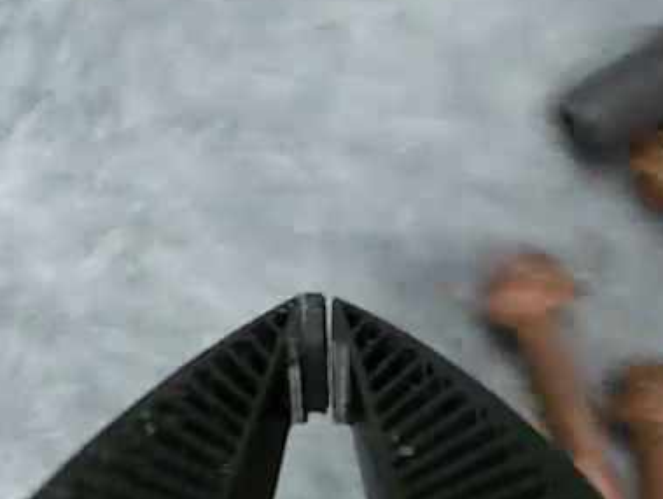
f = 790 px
How far is the surface at (x=593, y=25) located from the surface at (x=390, y=279)?
=> 6.7 cm
How far is the surface at (x=583, y=189) located from the surface at (x=644, y=4)?
=> 4.1 cm
How far is the surface at (x=301, y=16) located from the surface at (x=571, y=384)?
=> 8.9 cm
Give me the range from the camera to the surface at (x=390, y=279).
=> 16.1 cm
how far away is the surface at (x=571, y=384) from the camera in this shot
=> 15.7 cm
